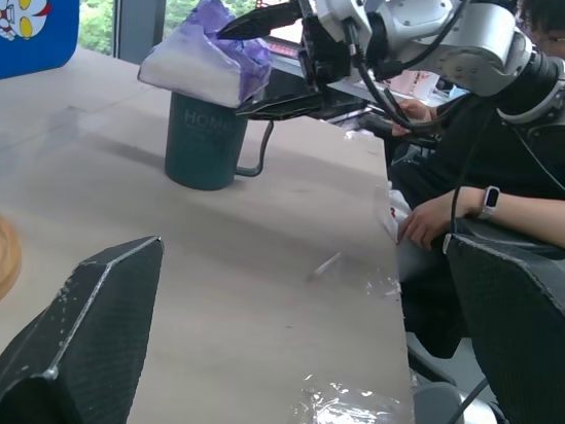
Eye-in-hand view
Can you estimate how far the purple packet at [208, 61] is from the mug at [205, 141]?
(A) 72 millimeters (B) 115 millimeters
A
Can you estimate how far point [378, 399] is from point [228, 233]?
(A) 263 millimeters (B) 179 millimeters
B
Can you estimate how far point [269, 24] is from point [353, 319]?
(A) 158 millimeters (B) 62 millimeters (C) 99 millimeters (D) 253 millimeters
D
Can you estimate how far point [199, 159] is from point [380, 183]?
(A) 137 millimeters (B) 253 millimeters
B
